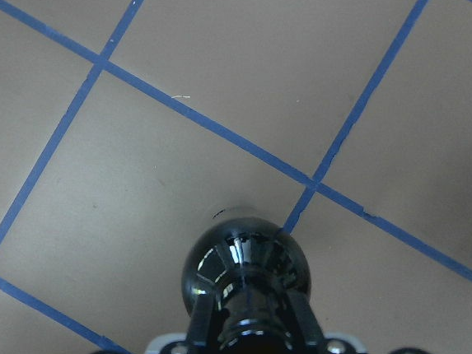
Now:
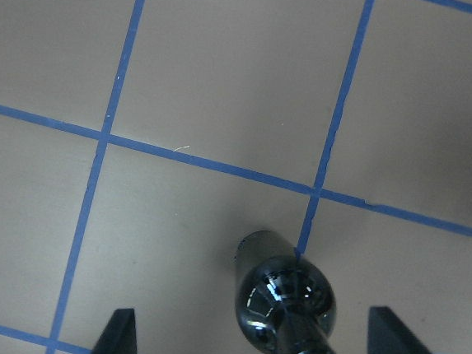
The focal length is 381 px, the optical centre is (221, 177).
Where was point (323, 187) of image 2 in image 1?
[322, 181]
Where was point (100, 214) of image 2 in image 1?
[72, 143]
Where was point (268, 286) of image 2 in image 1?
[231, 248]
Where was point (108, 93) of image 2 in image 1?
[118, 16]
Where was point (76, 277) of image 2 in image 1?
[26, 205]
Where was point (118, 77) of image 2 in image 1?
[134, 2]
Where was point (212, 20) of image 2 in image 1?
out of view
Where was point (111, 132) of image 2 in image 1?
[110, 59]
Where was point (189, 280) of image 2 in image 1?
[149, 242]
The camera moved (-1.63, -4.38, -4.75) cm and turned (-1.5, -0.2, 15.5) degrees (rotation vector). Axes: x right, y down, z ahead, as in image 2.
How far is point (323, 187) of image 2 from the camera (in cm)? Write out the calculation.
In image 1: (322, 181)
Lens distortion: small
With the camera's turn undone = (322, 181) rotated by (1.5, 0.2, -15.5) degrees = (320, 144)
Parallax in y = 144 − 187 = -43 px
Pixels from centre = 144 − 177 = -33 px
Depth = (focal length × move down − pixels from centre × move ahead) ÷ parallax = (381 × (-4.38) − (-33) × (-4.75)) ÷ (-43) = (-1668.78 − 156.75) ÷ (-43) = -1825.53 ÷ (-43) = 42.5 cm
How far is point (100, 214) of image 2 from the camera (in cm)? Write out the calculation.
In image 1: (72, 143)
Lens distortion: small
With the camera's turn undone = (72, 143) rotated by (1.5, 0.2, -15.5) degrees = (68, 174)
Parallax in y = 174 − 214 = -40 px
Pixels from centre = 174 − 177 = -3 px
Depth = (focal length × move down − pixels from centre × move ahead) ÷ parallax = (381 × (-4.38) − (-3) × (-4.75)) ÷ (-40) = (-1668.78 − 14.25) ÷ (-40) = -1683.03 ÷ (-40) = 42.1 cm
